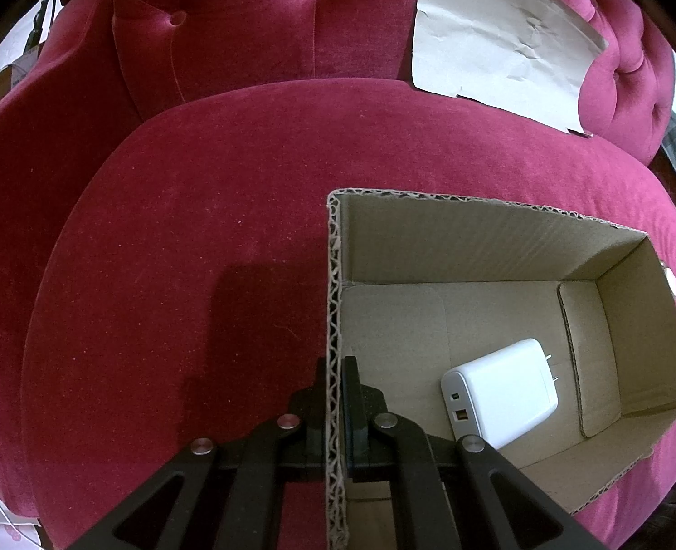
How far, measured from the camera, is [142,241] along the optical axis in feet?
0.55

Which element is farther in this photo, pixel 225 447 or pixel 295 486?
pixel 295 486

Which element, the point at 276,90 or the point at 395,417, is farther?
the point at 276,90

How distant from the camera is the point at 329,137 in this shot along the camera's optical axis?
0.21 m

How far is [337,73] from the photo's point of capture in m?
0.30

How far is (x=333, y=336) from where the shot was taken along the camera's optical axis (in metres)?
0.07

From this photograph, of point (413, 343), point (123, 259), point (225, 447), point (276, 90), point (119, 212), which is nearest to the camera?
point (225, 447)

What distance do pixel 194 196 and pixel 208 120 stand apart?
0.13 m

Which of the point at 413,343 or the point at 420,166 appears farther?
the point at 420,166

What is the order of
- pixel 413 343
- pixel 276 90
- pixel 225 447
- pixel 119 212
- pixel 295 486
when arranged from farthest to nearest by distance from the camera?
pixel 276 90 → pixel 119 212 → pixel 413 343 → pixel 295 486 → pixel 225 447

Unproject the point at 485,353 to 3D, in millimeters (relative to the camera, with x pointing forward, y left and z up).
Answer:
(130, -79, -41)

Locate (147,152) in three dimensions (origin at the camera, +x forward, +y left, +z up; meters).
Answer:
(0.225, 0.201, 0.135)

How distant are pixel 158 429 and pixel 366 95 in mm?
332

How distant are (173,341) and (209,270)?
1.86 inches

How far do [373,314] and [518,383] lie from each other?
0.262 ft

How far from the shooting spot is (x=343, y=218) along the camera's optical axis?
10.2 centimetres

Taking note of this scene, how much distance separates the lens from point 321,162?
19.7 cm

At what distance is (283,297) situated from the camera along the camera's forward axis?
0.14 metres

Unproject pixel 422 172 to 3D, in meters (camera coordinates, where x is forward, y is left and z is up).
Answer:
(0.192, -0.063, 0.077)

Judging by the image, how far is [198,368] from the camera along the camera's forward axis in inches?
4.97

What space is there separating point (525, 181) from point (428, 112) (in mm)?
117

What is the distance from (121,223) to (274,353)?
6.89 inches

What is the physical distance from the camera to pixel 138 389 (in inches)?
4.67
